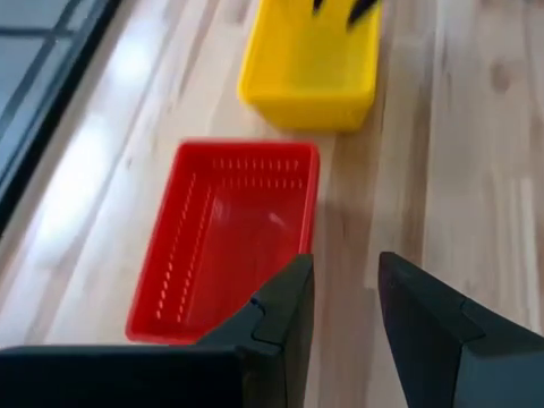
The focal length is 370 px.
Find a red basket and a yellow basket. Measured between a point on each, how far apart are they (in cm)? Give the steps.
Red basket: at (235, 228), depth ≈ 32.5 cm
Yellow basket: at (307, 81), depth ≈ 38.9 cm
Gap in the image plane ≈ 16.5 cm
Depth gap = 38.9 − 32.5 = 6.4 cm
Distance = √(gap in the image plane² + depth gap²) = √(16.5² + 6.4²) = 17.7 cm
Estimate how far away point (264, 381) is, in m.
0.046
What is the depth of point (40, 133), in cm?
40.0
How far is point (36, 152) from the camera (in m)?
0.396
